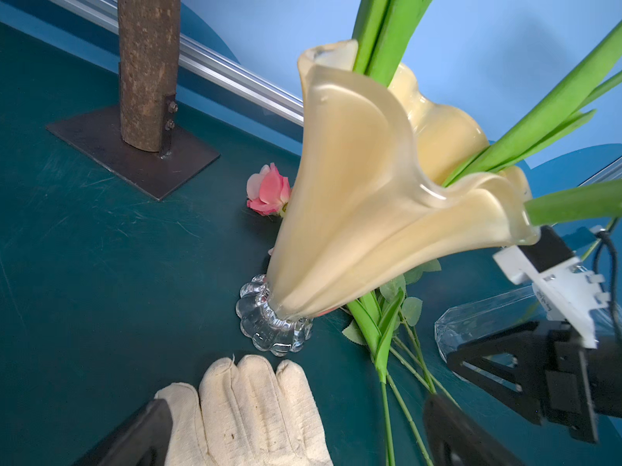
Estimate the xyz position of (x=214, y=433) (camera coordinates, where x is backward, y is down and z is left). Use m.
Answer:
(-0.184, 0.141, 0.073)

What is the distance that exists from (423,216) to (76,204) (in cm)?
30.5

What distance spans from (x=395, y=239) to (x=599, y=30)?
605mm

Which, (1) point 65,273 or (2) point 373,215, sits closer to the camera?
(2) point 373,215

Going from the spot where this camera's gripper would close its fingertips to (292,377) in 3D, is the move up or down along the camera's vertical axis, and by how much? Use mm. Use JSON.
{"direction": "down", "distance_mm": 70}

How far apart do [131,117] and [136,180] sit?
0.211 ft

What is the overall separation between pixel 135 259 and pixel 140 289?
0.098ft

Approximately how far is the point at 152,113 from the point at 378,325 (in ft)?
1.109

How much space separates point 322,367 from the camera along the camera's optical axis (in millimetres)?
270

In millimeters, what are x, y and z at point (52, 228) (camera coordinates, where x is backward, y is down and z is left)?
(-222, -4, 231)

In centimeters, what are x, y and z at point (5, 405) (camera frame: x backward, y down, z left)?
(-14.9, 10.1, 19.3)

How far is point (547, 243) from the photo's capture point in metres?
0.212

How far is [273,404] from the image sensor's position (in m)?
0.214

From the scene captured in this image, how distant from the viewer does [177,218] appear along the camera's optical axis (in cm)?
29.0

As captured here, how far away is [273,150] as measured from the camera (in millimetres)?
470

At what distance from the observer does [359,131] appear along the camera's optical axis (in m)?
0.116

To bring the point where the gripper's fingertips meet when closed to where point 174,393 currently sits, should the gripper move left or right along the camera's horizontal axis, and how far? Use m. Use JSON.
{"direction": "left", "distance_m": 0.100}

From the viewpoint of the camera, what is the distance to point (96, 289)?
211 mm

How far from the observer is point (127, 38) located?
0.243m

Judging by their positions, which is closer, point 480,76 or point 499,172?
point 499,172

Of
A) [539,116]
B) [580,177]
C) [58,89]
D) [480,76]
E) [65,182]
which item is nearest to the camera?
[539,116]

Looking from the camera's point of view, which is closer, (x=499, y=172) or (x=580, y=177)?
(x=499, y=172)

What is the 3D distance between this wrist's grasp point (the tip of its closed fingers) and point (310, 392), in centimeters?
17.0

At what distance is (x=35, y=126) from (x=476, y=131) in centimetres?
41.6

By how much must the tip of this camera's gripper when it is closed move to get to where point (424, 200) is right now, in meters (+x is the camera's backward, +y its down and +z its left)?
(-0.011, -0.067, -0.047)

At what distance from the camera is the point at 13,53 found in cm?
31.7

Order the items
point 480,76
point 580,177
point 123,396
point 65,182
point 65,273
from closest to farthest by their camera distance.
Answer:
point 123,396 < point 65,273 < point 65,182 < point 480,76 < point 580,177
